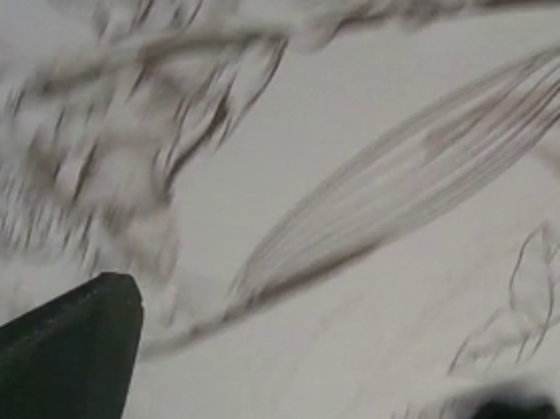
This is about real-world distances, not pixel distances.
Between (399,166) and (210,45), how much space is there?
7.5 cm

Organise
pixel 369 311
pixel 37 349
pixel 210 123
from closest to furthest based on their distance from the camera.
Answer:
pixel 37 349 → pixel 210 123 → pixel 369 311

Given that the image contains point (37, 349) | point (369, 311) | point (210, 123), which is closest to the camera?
point (37, 349)

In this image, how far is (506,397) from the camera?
1.001ft

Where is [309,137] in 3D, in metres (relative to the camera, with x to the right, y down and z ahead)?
(0.010, -0.024, 0.261)

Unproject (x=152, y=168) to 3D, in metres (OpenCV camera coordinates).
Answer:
(-0.040, -0.013, 0.257)

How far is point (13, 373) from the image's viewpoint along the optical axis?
0.104 meters

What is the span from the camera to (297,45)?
9.90 inches

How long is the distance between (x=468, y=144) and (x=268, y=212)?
7.3 cm

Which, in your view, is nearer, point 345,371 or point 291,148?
point 291,148

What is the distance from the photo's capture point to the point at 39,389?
112 millimetres

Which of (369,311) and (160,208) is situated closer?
(160,208)

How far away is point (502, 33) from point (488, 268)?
8.6cm

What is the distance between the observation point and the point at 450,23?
25.5 cm

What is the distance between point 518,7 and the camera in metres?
0.257

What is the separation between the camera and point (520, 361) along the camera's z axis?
0.301 m

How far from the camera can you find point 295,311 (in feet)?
0.919

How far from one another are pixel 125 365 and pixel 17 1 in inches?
5.26

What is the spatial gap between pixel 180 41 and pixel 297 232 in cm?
7.4

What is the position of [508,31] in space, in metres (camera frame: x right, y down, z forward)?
(0.077, -0.060, 0.259)

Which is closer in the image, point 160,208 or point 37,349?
point 37,349

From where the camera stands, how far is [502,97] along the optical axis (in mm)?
266

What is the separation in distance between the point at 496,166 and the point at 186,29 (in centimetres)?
11.6
